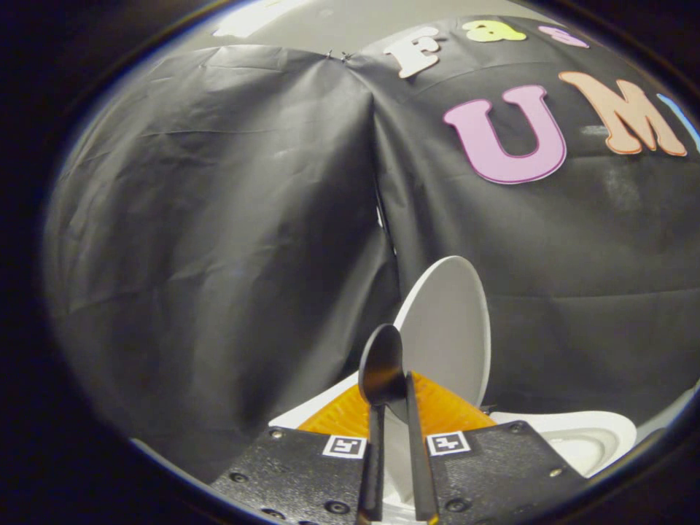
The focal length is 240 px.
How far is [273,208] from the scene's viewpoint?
39.3cm

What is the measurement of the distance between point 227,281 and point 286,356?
0.578 feet

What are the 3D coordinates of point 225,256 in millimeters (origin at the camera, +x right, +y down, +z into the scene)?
(-214, -13, 358)

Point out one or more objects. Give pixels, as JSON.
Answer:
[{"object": "toilet lid", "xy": [450, 328]}, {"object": "white toilet bowl", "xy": [582, 437]}]

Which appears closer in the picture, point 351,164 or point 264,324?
point 264,324

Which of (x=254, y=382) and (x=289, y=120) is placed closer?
(x=254, y=382)

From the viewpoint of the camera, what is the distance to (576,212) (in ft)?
0.961

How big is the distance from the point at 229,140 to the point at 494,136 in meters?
0.617

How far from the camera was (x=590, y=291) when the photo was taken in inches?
10.89

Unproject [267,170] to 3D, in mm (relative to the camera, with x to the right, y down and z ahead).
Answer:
(-172, -202, 409)

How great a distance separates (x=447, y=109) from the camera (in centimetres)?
46.8

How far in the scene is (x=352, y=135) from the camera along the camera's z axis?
1.693 ft

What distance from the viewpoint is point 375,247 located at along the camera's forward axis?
1.657ft

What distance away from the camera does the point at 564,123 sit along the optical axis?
0.253 metres

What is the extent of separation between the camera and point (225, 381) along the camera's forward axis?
31.2 centimetres

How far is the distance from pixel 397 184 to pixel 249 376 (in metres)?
0.575

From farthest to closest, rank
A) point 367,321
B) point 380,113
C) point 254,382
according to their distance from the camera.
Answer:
point 380,113 → point 367,321 → point 254,382

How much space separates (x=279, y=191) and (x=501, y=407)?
31.54 inches
